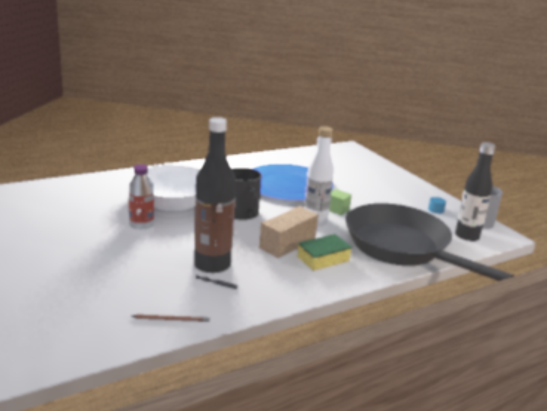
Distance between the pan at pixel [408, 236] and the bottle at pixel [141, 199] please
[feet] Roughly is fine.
2
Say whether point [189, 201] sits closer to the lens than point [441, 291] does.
yes
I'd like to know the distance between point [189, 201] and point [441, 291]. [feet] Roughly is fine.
5
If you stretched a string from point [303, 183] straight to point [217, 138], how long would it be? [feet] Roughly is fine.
2
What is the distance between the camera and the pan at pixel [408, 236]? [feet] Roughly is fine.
4
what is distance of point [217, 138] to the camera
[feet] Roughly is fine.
3
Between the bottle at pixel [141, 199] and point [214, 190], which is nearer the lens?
point [214, 190]
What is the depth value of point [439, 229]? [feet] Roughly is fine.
4
